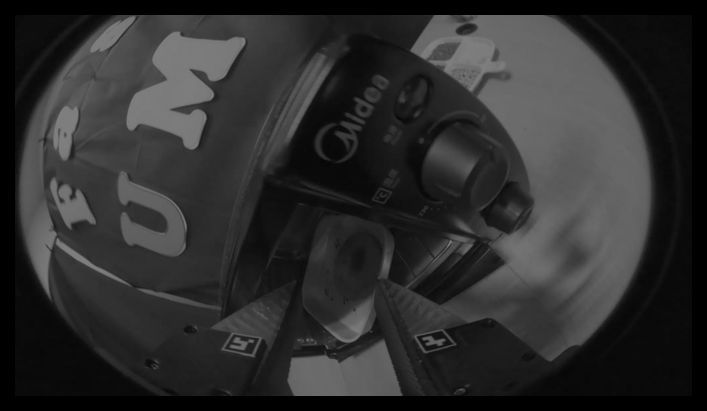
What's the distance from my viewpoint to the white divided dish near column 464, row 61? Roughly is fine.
21 cm
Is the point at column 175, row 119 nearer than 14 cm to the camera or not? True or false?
False
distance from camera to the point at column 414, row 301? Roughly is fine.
11 cm
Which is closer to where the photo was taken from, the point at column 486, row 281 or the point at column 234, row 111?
The point at column 486, row 281
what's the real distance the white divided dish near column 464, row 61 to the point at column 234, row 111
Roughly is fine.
50 cm
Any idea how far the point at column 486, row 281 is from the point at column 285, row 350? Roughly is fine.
16 cm
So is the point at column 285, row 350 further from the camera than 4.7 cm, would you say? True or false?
True
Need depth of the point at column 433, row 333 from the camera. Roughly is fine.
7 cm
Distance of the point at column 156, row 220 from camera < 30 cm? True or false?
False
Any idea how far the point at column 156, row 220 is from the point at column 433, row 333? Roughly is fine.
73 cm
